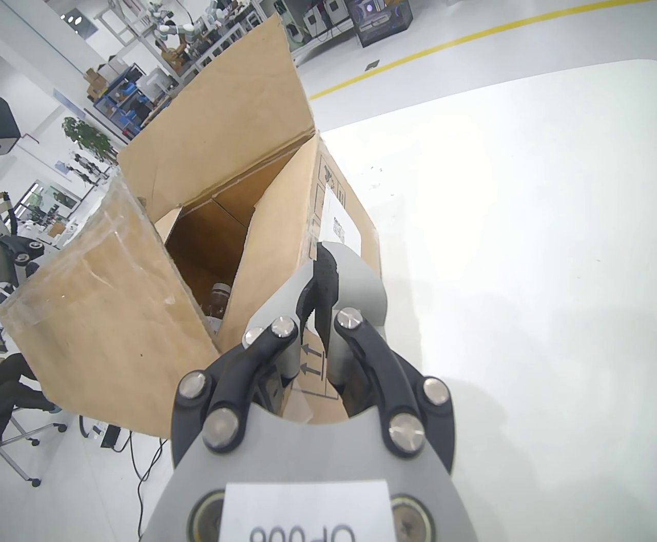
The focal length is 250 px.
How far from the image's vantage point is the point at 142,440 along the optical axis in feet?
3.909

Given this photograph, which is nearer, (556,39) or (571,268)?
(571,268)

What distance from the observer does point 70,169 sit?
5.106 meters

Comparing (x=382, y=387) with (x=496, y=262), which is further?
(x=496, y=262)

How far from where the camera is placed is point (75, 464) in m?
1.444

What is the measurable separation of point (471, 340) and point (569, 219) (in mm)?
146

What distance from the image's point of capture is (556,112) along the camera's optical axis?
0.266 m

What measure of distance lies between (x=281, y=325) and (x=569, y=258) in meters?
0.251

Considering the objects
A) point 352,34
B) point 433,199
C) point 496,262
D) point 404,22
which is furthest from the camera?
point 352,34

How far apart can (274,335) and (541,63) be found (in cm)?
185.3

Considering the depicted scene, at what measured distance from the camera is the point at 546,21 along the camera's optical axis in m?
1.219

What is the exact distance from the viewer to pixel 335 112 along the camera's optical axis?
195.8cm

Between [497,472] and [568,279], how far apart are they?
15.5 cm

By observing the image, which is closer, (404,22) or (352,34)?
(404,22)

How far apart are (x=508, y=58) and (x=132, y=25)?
222.83 inches

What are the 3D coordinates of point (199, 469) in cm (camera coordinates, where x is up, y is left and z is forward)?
(-4.7, 2.7, 5.3)

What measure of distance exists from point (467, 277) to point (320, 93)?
266.8cm

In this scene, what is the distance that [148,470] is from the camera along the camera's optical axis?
108.8 cm

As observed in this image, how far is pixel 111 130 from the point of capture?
4.694 meters

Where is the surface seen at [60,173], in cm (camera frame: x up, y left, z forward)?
(191.4, 563.2, 501.5)

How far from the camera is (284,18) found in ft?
9.073

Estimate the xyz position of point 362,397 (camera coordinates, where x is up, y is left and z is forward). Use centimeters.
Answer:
(-4.4, -1.4, 7.8)

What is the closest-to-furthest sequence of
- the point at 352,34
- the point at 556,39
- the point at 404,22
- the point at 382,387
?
the point at 382,387 < the point at 556,39 < the point at 404,22 < the point at 352,34
